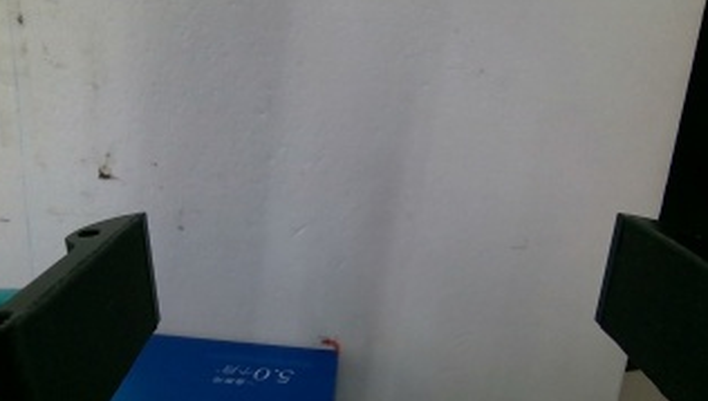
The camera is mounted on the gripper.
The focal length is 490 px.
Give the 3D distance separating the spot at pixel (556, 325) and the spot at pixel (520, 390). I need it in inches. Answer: I get 1.4 in.
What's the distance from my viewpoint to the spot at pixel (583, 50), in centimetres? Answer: I'd say 21.1 cm.
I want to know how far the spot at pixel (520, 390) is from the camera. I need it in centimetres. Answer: Roughly 23.5 cm from the viewpoint.
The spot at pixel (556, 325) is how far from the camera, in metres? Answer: Its depth is about 0.230 m.
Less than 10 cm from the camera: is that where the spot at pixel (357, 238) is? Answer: No
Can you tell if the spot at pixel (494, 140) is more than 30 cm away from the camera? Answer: No
